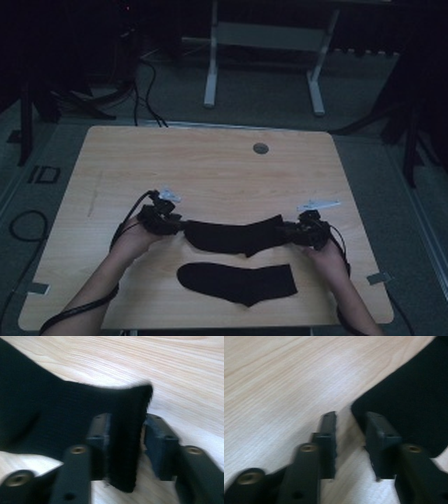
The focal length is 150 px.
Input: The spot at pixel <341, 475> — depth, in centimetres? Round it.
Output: 12 centimeters
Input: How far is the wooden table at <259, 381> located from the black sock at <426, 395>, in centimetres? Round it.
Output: 16 centimeters
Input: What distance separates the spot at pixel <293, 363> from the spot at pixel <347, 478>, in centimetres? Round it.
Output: 12 centimeters
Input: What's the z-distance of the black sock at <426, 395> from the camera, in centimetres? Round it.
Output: 15 centimeters
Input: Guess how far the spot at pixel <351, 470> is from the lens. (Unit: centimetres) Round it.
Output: 12 centimeters
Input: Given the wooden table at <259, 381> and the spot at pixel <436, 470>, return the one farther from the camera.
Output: the wooden table at <259, 381>
